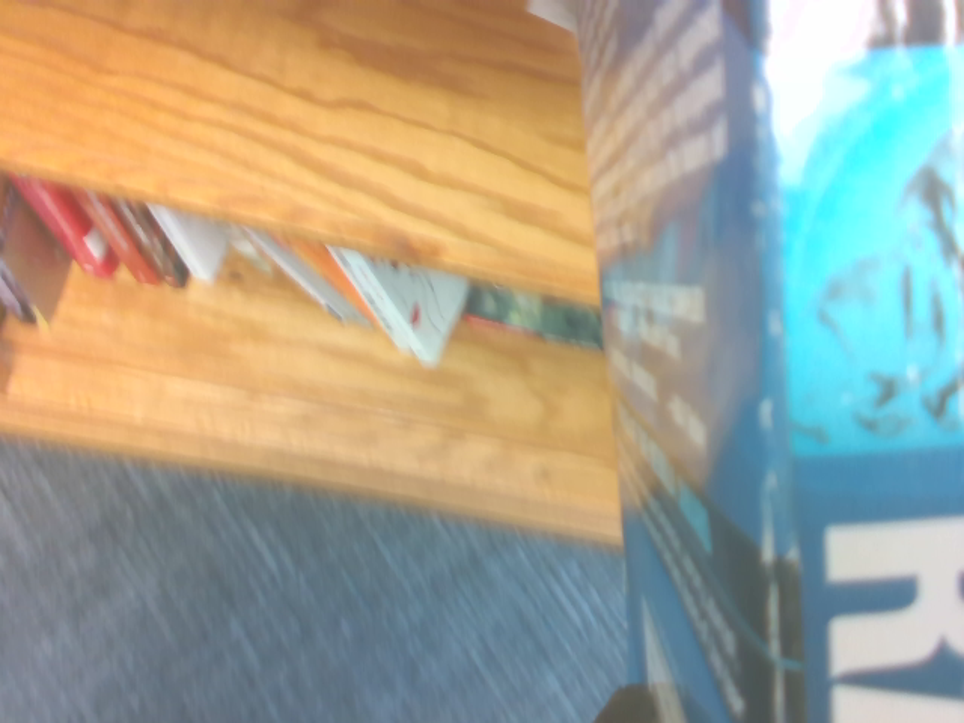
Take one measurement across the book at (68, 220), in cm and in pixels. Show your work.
Physical size ~ 3.7 cm
Opposite edges: (53, 233), (82, 210)
Size in the image = sqrt((82 - 53)**2 + (233 - 210)**2) = 37 px
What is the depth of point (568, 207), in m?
0.696
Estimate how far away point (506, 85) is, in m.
0.720
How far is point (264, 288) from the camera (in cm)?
99.9
